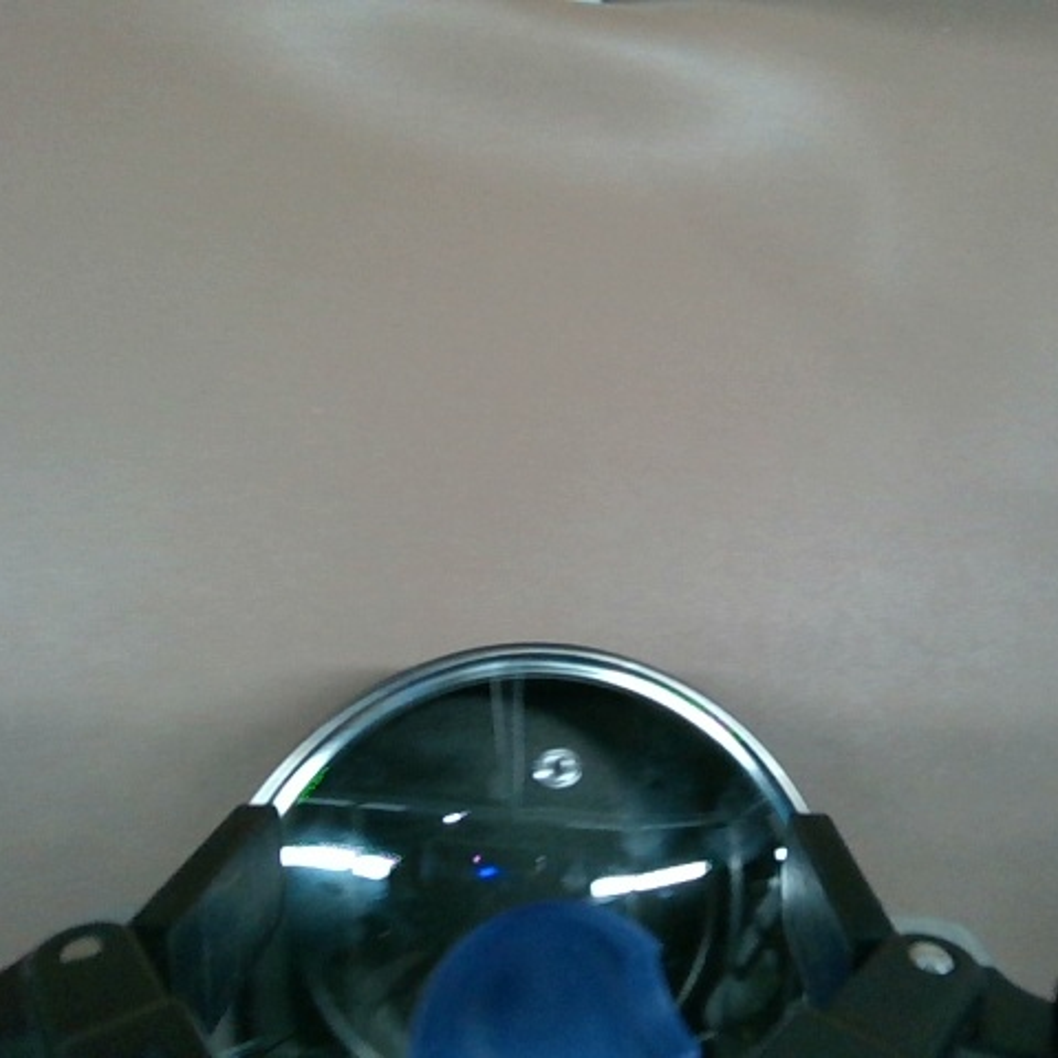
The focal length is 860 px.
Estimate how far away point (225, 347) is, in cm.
32.2
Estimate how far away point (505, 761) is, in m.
0.252
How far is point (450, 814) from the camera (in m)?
0.245
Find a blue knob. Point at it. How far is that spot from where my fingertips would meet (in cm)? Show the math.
Where the fingertips would meet: at (535, 861), depth ≈ 16.4 cm
Blue knob: at (543, 988), depth ≈ 17.7 cm
Forward = object depth - fingertip depth = 17.7 - 16.4 = 1.3 cm
Right of the fingertips ≈ 0.1 cm
Down from the fingertips ≈ 3.2 cm
Total distance = √(forward² + right² + down²) = √(1.3² + 0.1² + 3.2²) = 3.5 cm
